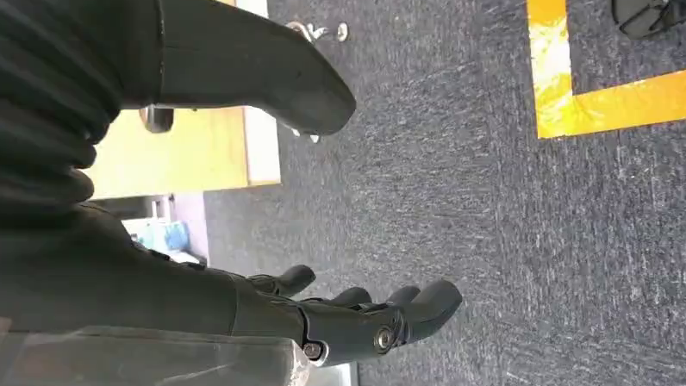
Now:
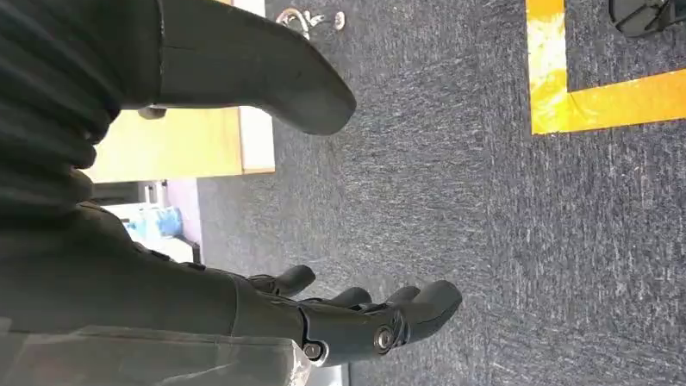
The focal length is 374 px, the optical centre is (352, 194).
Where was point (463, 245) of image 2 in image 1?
[471, 252]
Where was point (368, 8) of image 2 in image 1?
[370, 19]
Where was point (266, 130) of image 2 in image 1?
[272, 144]
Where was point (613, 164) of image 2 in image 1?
[622, 166]
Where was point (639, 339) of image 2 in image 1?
[656, 345]
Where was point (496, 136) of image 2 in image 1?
[502, 141]
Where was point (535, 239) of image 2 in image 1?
[545, 245]
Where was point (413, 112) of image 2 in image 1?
[417, 120]
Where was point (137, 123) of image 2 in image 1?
[143, 138]
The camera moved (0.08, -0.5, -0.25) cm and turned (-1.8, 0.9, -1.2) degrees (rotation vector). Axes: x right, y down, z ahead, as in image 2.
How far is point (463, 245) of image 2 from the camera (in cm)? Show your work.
Same point in image 1: (471, 252)
Lens distortion: small
With the camera's turn undone = (471, 252) rotated by (1.8, -0.9, 1.2) degrees = (463, 242)
Disparity in y = 242 - 245 = -3 px, too small to triangulate
Depth ≈ 72.8 cm
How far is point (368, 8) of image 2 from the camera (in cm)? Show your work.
Same point in image 1: (370, 19)
Lens distortion: small
With the camera's turn undone = (370, 19) rotated by (1.8, -0.9, 1.2) degrees = (368, 5)
Disparity in y = 5 - 8 = -3 px, too small to triangulate
Depth ≈ 89.9 cm
